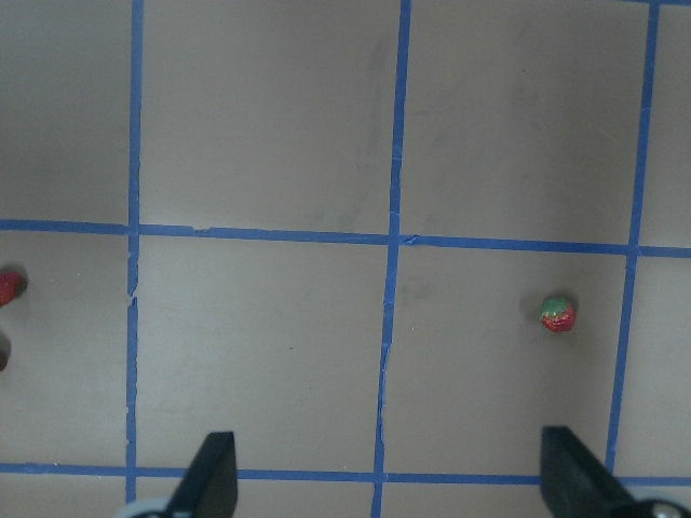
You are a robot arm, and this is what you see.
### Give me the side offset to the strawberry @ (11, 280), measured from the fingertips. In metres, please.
0.319 m left

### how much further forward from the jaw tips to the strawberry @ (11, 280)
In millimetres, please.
291 mm

